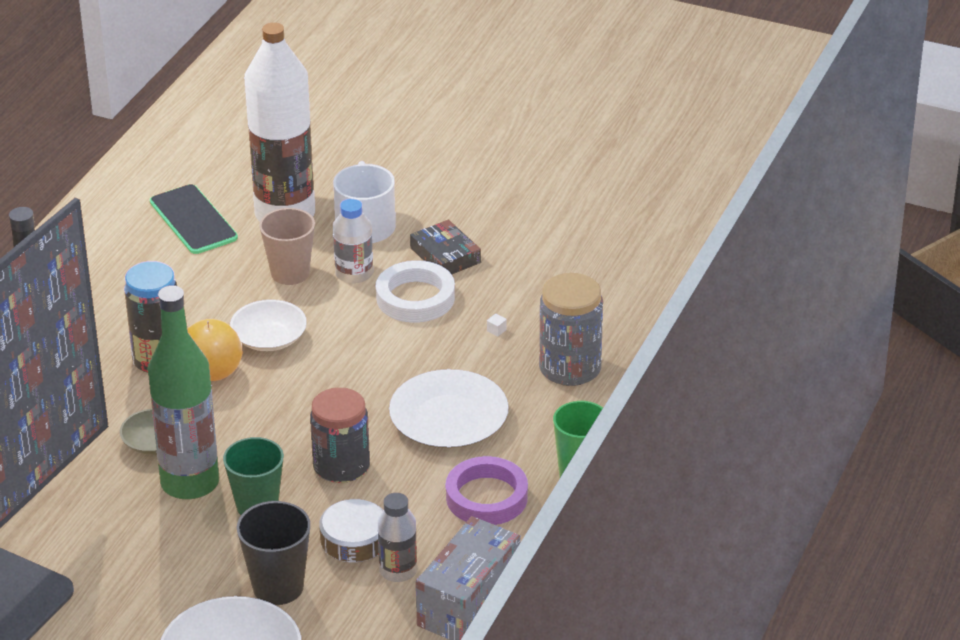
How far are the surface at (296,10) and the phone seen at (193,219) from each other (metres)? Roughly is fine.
It's about 0.6 metres.
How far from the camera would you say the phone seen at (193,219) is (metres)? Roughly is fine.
3.8 metres from the camera.
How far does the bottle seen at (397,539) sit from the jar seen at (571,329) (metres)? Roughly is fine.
Looks like 0.4 metres.
